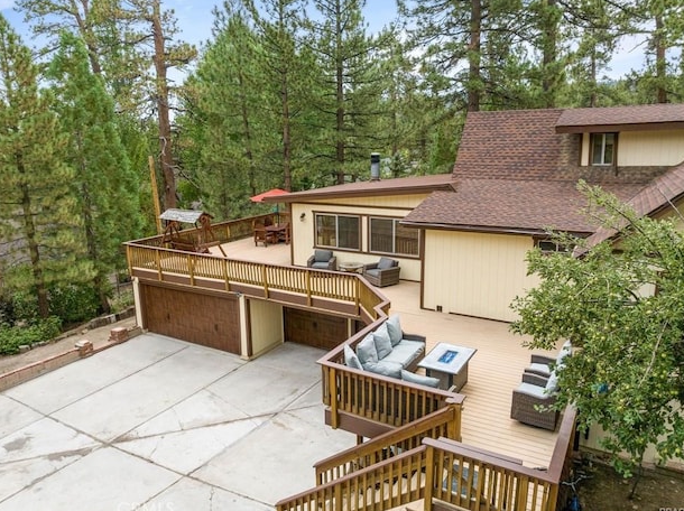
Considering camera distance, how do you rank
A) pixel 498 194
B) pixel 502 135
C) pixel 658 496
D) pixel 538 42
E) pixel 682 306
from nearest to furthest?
1. pixel 682 306
2. pixel 658 496
3. pixel 498 194
4. pixel 502 135
5. pixel 538 42

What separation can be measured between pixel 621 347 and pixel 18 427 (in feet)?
41.8

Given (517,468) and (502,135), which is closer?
(517,468)

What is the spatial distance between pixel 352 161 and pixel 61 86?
38.8ft

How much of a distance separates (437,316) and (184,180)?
24.4 m

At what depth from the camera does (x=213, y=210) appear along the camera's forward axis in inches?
922

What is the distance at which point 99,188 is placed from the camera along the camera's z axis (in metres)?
17.9

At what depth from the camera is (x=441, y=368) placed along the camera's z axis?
23.6 ft

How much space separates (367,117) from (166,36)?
29.2ft

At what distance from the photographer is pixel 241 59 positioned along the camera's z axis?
68.4 feet

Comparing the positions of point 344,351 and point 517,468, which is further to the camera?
point 344,351

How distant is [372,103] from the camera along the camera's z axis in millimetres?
21058

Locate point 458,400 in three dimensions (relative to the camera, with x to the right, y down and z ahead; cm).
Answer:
(139, 175, 580)

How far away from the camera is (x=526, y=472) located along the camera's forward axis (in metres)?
4.78

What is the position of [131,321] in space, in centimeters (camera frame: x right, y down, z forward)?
(-799, 249, 1814)

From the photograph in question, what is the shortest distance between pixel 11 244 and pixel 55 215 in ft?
7.76

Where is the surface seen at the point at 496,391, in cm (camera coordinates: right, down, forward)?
(242, 214, 757)

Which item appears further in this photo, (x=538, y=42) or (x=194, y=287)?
(x=538, y=42)

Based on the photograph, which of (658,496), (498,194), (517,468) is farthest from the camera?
(498,194)

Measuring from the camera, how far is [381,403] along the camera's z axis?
6.66 metres

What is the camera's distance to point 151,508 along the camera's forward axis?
8.48m

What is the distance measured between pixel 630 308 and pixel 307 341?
1199cm

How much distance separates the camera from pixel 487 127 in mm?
14927
